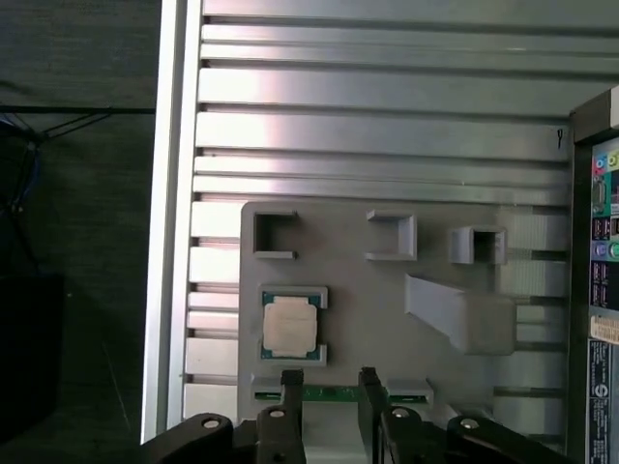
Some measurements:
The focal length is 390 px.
* **viewer distance to the thin green memory stick at column 328, row 394 (centimeters):** 30.8
* **distant one of the surface at column 516, row 365, the surface at column 74, row 137:** surface at column 74, row 137
* **the surface at column 400, row 38/the surface at column 131, row 311 closer to camera:** surface at column 400, row 38
* **3D dist the surface at column 159, row 253 to the thin green memory stick at column 328, row 394 (centimeters):** 18.7
* **the surface at column 388, row 309 z distance from camera (centimeters):** 32.5
* **camera range to the surface at column 159, row 253 (centimeters):** 33.6
